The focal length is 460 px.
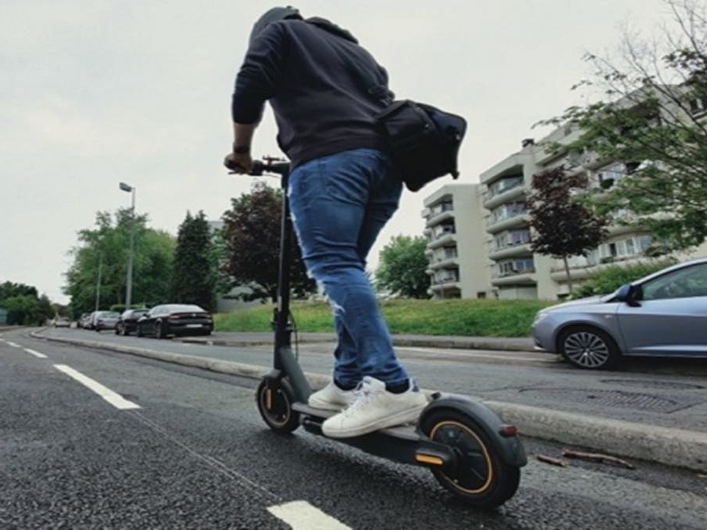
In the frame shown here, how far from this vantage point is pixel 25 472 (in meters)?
1.72

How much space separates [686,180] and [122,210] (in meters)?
69.6

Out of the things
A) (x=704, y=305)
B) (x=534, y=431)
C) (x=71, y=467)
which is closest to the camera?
(x=71, y=467)

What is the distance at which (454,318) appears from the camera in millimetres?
14967

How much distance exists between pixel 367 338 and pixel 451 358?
624 centimetres

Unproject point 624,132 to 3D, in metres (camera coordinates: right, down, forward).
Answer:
(5.61, -2.77, 9.95)

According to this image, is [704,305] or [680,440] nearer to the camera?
[680,440]

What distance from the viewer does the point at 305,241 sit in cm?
200

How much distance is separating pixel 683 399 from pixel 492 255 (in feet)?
172

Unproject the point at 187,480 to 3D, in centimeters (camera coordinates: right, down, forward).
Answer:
(-62, 80, 168)

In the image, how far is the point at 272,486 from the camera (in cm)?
164

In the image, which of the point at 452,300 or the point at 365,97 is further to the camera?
the point at 452,300

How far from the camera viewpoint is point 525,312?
13806 millimetres

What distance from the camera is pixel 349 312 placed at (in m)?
1.85

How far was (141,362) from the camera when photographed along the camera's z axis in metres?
6.94

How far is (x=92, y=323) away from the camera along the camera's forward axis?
39.0 m

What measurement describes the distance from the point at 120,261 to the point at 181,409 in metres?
67.4

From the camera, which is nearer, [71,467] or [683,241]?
[71,467]

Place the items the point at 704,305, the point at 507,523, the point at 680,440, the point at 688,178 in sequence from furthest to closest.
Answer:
the point at 688,178, the point at 704,305, the point at 680,440, the point at 507,523

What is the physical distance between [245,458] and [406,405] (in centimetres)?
77

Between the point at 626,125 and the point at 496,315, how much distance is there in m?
6.22

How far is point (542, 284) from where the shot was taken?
45.6m

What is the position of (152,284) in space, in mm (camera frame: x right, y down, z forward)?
(-29818, 2883, 66375)
